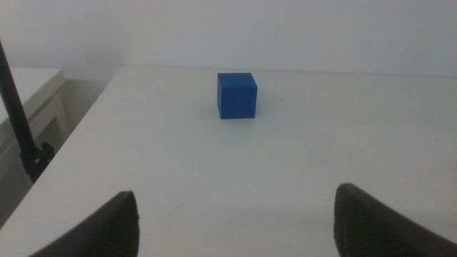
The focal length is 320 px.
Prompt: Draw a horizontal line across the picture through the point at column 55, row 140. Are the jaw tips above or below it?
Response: below

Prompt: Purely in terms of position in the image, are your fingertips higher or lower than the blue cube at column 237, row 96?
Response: lower

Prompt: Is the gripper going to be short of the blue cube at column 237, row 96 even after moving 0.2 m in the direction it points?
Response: yes

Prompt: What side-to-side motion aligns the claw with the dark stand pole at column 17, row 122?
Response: 0.286 m left

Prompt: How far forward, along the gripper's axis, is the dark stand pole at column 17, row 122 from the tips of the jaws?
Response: about 0.309 m

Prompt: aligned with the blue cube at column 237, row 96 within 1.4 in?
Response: no

